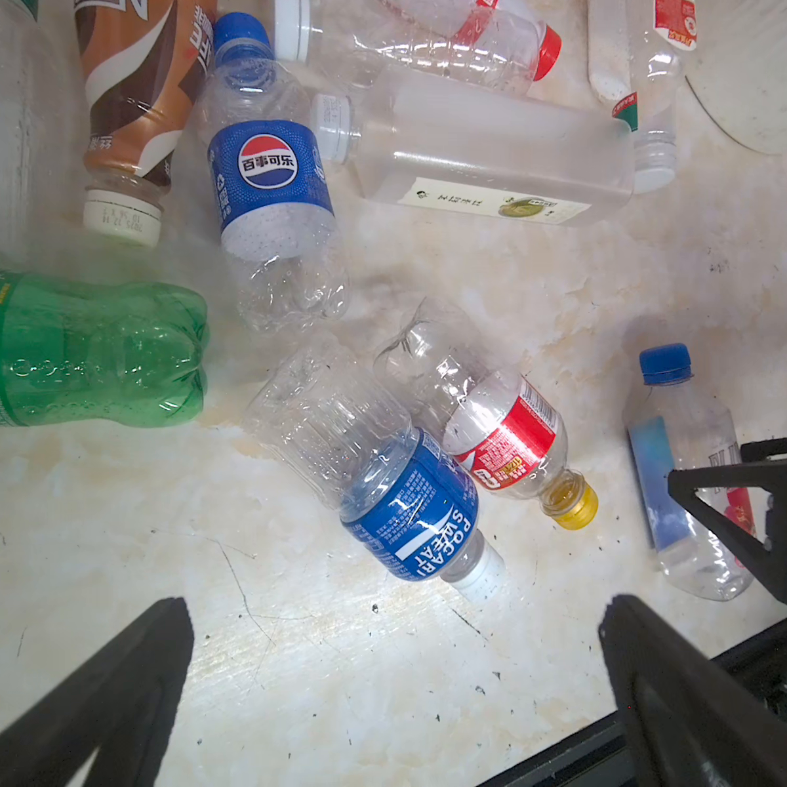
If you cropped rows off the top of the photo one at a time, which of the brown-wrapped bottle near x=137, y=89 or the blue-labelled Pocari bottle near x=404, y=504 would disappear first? the brown-wrapped bottle
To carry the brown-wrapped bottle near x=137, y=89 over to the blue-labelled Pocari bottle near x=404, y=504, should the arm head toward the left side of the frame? no
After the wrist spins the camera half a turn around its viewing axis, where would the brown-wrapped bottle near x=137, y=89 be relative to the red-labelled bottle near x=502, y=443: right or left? right
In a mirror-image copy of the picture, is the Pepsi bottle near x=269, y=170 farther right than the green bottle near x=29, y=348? no
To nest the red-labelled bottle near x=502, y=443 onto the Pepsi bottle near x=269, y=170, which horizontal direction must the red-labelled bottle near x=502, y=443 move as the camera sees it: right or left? left
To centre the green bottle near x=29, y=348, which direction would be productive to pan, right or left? left
